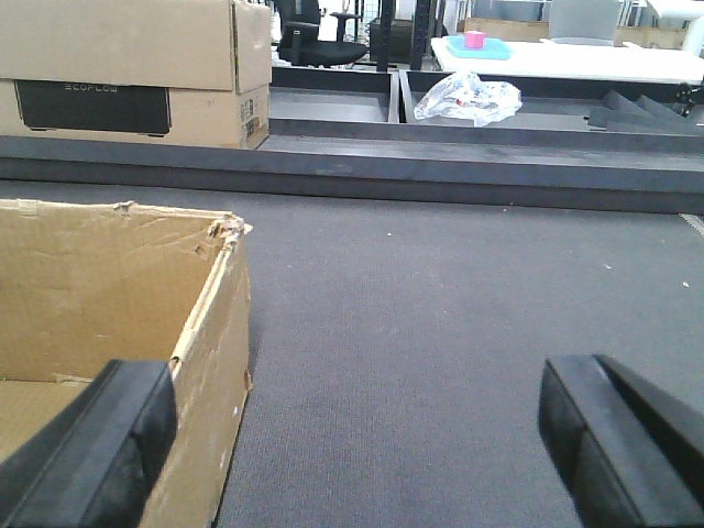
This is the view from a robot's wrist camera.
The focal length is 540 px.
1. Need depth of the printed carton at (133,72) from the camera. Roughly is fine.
~822 millimetres
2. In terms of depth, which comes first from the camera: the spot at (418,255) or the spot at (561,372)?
the spot at (561,372)
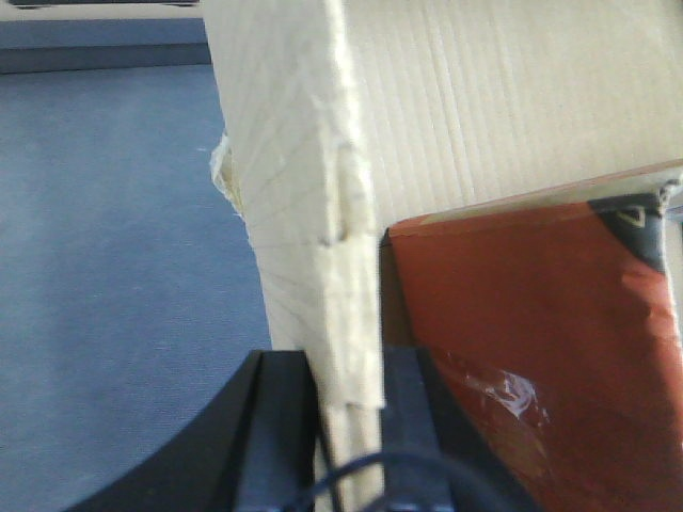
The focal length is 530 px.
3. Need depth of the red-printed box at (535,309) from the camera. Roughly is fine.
~142 millimetres
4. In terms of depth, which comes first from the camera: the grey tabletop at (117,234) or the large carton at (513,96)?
the large carton
